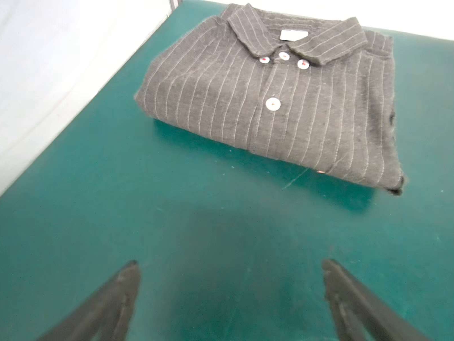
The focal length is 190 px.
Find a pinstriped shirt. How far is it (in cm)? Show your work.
Location: (218, 81)
Edges: (170, 46), (394, 111)
Span in pixels = sqrt((394 - 170)^2 + (111 - 46)^2) = 233 px
Actual span: about 21.4 cm
Distance = focal length * actual span / span in pixels = 190 * 21.4 / 233 = 17.5 cm
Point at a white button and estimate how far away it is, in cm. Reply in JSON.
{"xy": [273, 103], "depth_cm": 15.7}
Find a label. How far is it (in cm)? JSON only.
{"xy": [288, 34], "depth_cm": 23.1}
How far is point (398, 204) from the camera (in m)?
0.17
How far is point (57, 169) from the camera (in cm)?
18.7
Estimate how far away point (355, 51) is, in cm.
19.3
